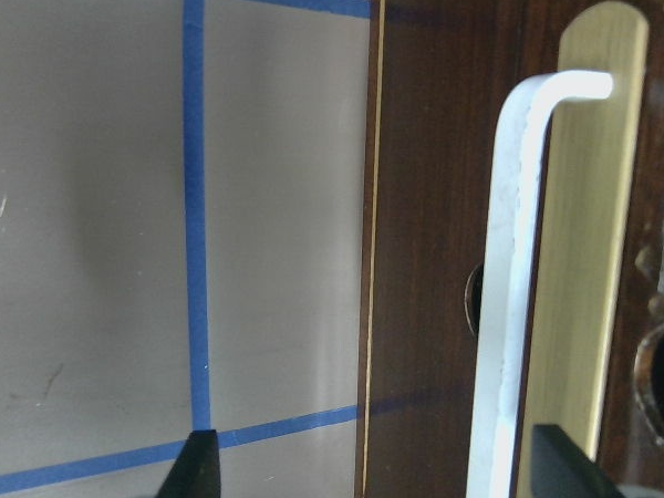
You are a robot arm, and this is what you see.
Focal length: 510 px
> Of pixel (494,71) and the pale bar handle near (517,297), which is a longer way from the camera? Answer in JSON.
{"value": "pixel (494,71)"}
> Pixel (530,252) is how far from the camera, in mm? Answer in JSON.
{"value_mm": 149}
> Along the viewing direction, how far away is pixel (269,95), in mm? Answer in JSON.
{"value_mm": 268}
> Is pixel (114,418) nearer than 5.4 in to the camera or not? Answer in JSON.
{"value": false}
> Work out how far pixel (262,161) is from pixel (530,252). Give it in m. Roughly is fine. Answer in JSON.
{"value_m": 0.16}
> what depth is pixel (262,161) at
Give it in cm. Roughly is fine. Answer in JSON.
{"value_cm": 27}
